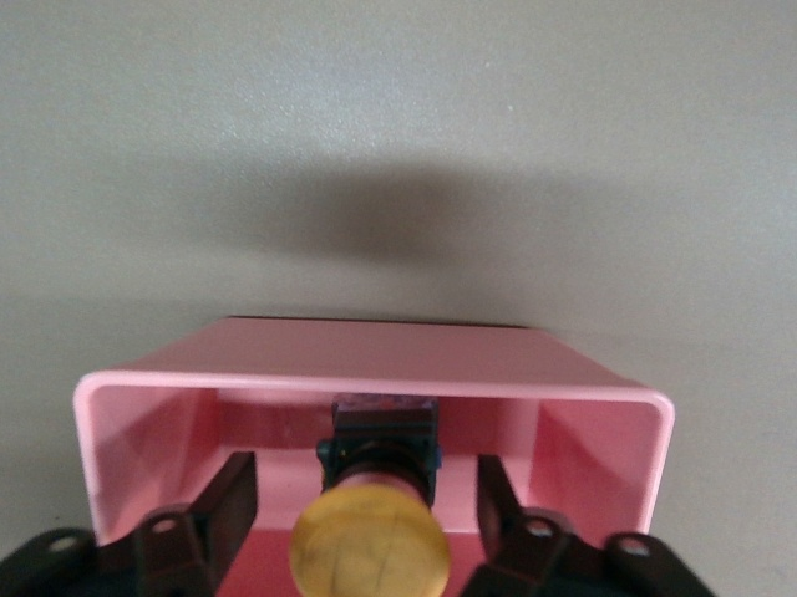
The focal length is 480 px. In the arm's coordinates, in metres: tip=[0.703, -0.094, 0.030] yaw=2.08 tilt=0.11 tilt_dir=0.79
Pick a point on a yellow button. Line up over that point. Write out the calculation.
Yellow button: pixel (366, 540)
Spot straight below the gripper: (371, 428)
Gap right in the picture ≈ 0.002 m
Gap up in the picture ≈ 0.017 m (measured in the arm's xy plane; from this camera angle, the point appears below the landing spot)
Picture right, in the arm's axes = (cos(yaw), sin(yaw)) = (cos(2.08), sin(2.08)) = (-0.487, 0.873)
Picture up, in the arm's axes = (-sin(yaw), cos(yaw)) = (-0.873, -0.487)
Move = gap right × picture right + gap up × picture up = 0.002 × (-0.487, 0.873) + 0.017 × (-0.873, -0.487) = (-0.016, -0.007) m
Goal = tip + move = (0.703, -0.094) + (-0.016, -0.007) = (0.687, -0.101) m
Length of the move = √((-0.016)² + (-0.007)²) = 0.017 m
Lined up before the move (within 0.02 m)? 0.017 < 0.02, so yes
